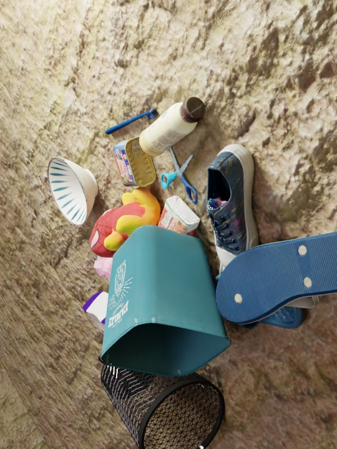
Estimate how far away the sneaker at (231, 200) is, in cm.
96.6
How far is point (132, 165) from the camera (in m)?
1.141
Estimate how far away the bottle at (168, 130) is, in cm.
101.6
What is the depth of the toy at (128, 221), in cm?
124.1
